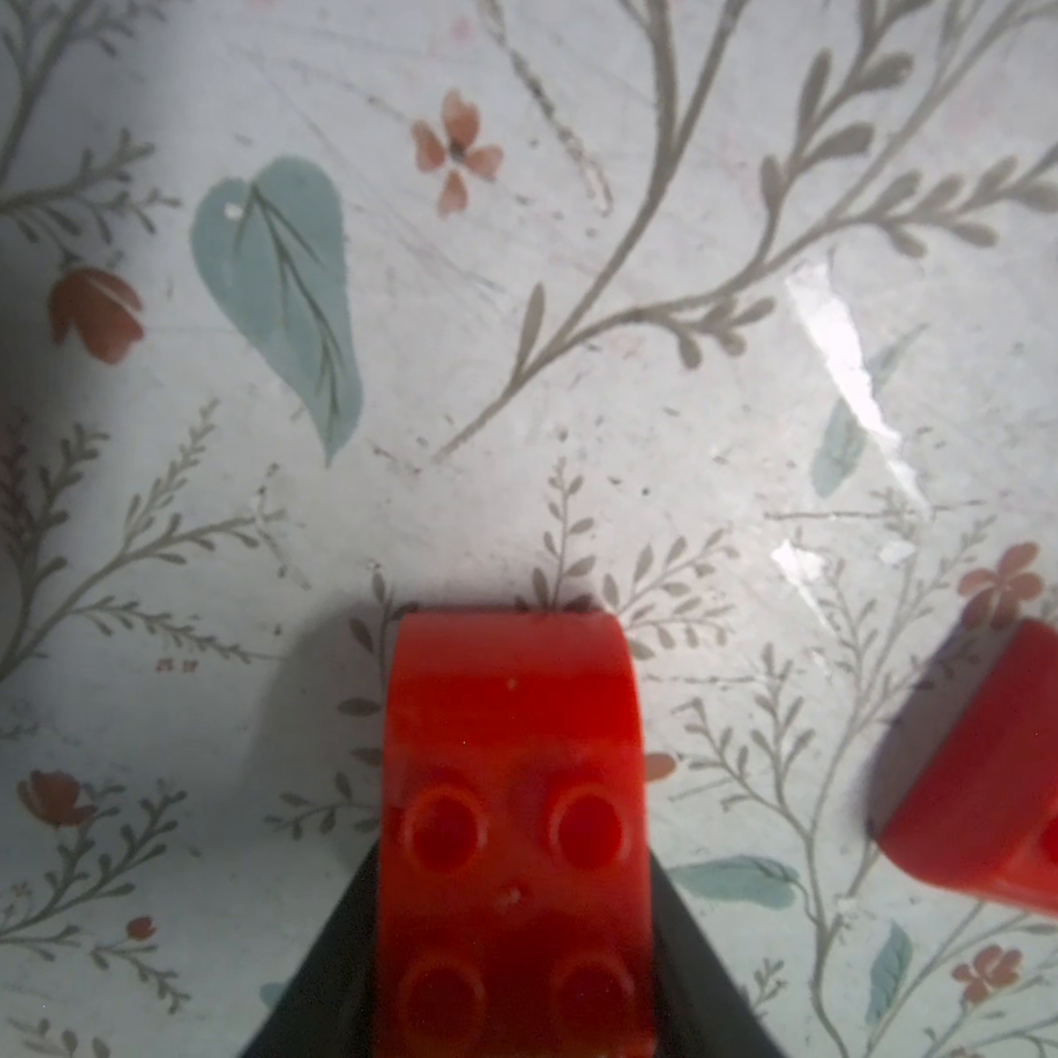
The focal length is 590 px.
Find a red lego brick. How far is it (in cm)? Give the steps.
Location: (510, 733)
Opposite edges: (381, 833), (646, 833)
Apparent size = 646 - 381 = 265 px
True size ~ 3.1 cm
Depth = focal length * true size / apparent size = 590 * 3.1 / 265 = 6.9 cm
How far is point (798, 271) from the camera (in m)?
0.08
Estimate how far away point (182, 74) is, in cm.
6.8
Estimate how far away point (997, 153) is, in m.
0.07
